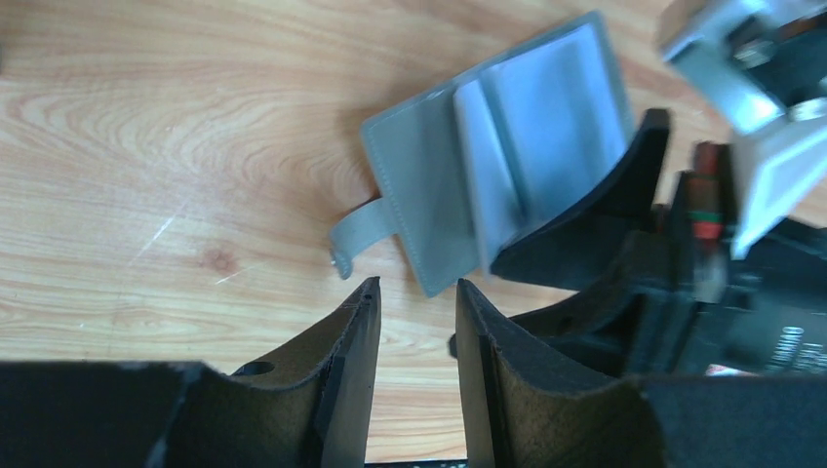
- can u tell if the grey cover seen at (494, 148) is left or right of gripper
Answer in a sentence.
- Relative to the end effector, the grey cover seen at (494, 148) falls on the right.
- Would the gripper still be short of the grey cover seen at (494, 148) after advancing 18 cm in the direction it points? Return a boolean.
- False
